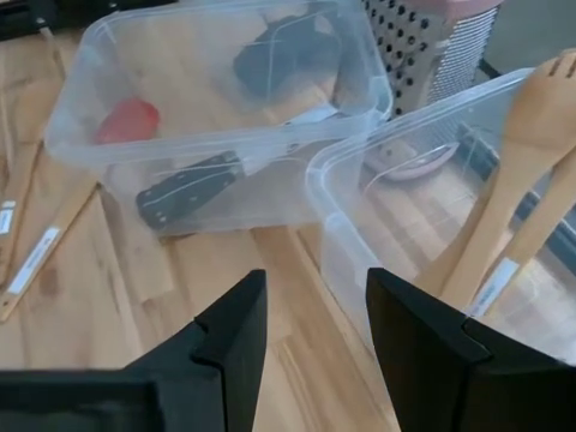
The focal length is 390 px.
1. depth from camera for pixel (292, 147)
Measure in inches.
~11.4 in
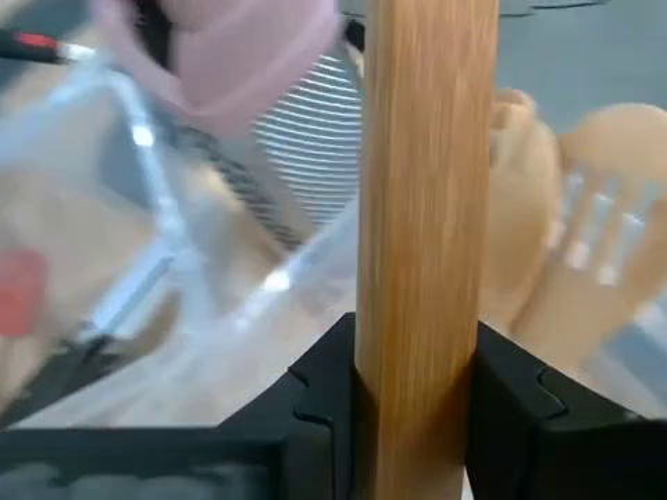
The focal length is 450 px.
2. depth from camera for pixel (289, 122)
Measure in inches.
~7.8 in
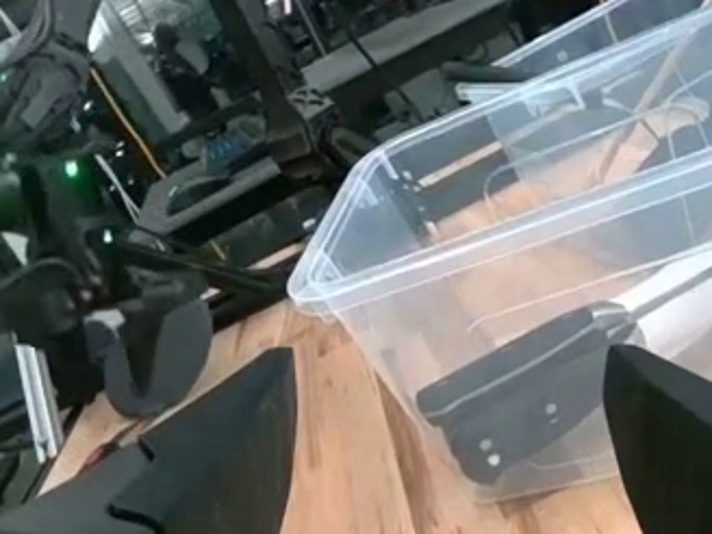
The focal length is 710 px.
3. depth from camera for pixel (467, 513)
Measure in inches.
~14.0 in
